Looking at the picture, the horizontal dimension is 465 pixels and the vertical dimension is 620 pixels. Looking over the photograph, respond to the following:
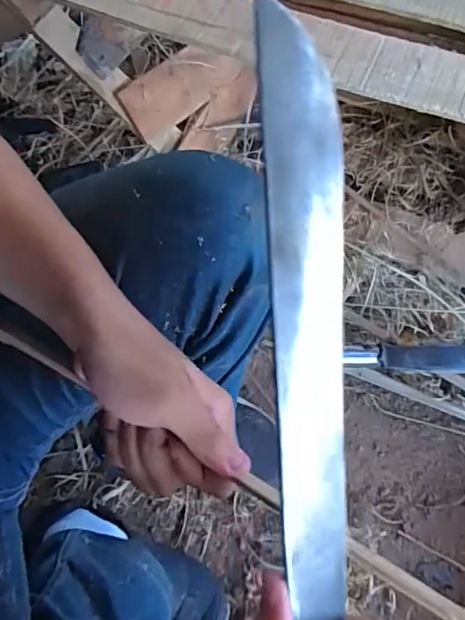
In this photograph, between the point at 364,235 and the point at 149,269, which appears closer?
the point at 149,269

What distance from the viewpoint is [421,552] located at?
66.4 centimetres

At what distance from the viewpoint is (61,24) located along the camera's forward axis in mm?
579

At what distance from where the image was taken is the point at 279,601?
0.735 feet

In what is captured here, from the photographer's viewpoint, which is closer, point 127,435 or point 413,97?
point 127,435

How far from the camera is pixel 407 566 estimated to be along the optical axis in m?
0.66

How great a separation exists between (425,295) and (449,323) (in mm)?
49

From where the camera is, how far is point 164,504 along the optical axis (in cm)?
68.3

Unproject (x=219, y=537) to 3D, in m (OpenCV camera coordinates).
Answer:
(-0.013, 0.280, 0.678)

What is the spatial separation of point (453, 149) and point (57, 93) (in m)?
0.66

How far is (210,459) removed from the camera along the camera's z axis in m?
0.26

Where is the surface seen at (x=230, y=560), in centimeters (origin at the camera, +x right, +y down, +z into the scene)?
(0.1, 30.5, 67.0)

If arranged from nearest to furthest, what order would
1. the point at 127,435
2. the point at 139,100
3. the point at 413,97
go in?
1. the point at 127,435
2. the point at 413,97
3. the point at 139,100

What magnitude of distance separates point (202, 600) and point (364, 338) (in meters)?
0.37

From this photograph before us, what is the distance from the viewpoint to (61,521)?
0.59 meters

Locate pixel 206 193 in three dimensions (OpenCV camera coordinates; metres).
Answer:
(-0.015, -0.076, 0.295)

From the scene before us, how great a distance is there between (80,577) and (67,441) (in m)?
0.20

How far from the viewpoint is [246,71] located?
2.296 feet

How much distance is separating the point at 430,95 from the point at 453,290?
34.2 cm

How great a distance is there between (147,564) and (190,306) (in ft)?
1.19

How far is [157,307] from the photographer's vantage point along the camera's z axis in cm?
32.1

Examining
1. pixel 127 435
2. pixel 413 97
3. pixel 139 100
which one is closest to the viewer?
pixel 127 435
